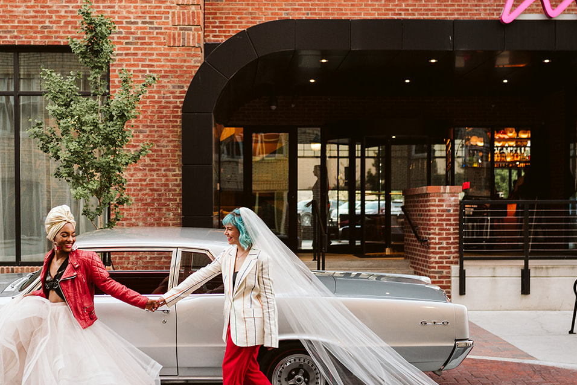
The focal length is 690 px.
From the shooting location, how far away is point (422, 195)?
447 inches

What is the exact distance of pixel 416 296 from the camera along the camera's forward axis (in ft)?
20.7

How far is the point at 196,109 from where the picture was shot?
980 centimetres

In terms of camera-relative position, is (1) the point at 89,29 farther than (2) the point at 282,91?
No

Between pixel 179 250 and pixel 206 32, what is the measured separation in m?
6.43

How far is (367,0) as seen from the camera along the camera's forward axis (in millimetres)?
11779

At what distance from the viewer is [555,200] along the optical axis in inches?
443

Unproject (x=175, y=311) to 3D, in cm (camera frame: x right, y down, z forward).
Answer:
(-95, 101, 587)

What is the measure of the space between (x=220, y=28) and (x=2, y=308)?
7.39m

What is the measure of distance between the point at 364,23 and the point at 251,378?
20.3 feet

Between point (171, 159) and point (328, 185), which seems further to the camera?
point (328, 185)

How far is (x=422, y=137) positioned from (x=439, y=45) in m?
4.45

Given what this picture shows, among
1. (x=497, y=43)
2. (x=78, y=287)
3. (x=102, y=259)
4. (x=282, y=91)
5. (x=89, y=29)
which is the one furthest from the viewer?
(x=282, y=91)

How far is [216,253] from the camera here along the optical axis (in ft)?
19.5

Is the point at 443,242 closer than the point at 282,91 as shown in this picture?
Yes

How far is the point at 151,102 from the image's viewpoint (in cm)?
1048

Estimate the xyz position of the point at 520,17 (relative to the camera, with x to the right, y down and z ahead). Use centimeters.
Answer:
(342, -259, 1030)

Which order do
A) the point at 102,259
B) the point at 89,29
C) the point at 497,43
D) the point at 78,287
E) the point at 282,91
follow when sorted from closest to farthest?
the point at 78,287
the point at 102,259
the point at 89,29
the point at 497,43
the point at 282,91

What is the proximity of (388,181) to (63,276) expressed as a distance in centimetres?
1016

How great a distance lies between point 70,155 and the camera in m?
8.02

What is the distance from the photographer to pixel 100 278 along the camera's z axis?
5213 mm

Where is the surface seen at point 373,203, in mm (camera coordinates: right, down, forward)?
(1767, 228, 14633)

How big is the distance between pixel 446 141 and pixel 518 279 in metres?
4.17
